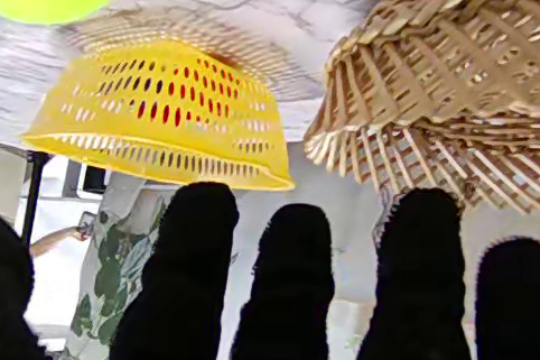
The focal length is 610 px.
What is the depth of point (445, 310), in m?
0.116
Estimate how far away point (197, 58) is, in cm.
37.1
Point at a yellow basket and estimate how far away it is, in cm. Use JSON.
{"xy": [156, 113], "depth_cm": 34.0}
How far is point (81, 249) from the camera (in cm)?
122.1
